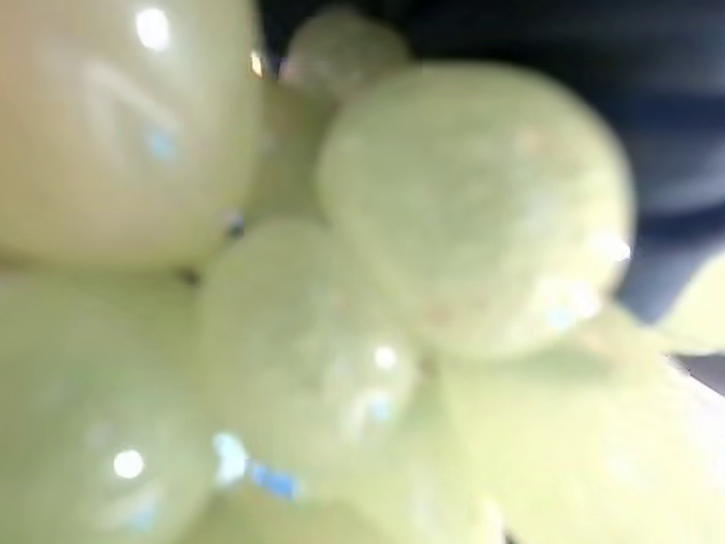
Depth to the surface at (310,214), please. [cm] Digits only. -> 6.1
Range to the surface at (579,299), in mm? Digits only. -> 58
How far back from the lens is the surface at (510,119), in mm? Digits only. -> 52
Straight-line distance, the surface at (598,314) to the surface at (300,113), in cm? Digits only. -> 5.1
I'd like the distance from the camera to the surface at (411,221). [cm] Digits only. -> 5.4
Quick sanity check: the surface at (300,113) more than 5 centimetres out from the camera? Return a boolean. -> True
